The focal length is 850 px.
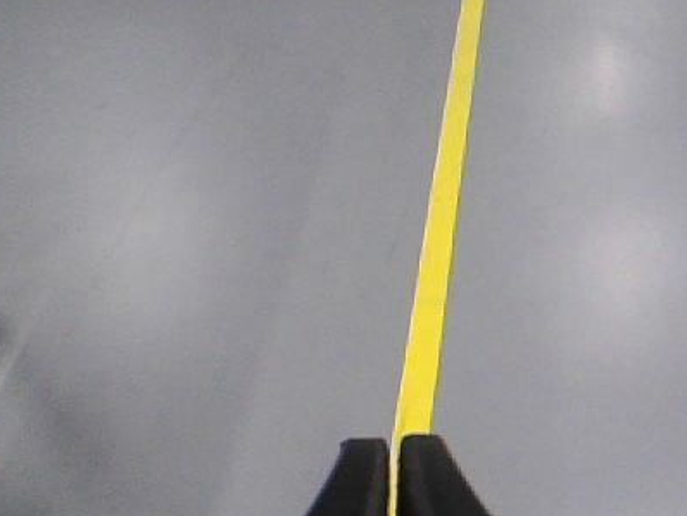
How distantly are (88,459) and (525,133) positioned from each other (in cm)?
108.2

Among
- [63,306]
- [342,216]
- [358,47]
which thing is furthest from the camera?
[358,47]

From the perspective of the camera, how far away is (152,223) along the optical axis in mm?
1644

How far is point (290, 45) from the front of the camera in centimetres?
206.2

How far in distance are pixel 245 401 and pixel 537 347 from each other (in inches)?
18.61

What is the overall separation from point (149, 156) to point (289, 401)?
690 millimetres

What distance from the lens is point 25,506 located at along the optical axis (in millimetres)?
1239

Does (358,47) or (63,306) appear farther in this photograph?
(358,47)

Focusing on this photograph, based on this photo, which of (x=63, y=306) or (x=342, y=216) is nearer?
(x=63, y=306)

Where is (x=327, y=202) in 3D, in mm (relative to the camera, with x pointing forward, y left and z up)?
(1670, 32, 108)

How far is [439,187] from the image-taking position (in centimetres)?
169.2

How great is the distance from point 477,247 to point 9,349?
82.3cm

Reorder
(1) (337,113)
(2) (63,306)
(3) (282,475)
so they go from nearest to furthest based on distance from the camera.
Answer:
1. (3) (282,475)
2. (2) (63,306)
3. (1) (337,113)

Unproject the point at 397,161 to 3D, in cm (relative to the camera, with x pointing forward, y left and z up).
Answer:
(175.5, -11.2, 19.9)

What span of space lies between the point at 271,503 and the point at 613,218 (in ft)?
3.010

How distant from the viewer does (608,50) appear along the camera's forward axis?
2.019 meters

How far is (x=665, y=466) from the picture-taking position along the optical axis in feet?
3.340

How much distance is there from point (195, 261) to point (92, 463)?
1.393 feet

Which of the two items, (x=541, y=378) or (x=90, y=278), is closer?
(x=541, y=378)

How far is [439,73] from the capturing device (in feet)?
6.470

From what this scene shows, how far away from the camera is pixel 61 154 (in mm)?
1800

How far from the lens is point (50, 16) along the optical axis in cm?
218.7

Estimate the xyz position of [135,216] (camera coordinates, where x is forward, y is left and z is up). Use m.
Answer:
(1.657, 0.395, 0.078)
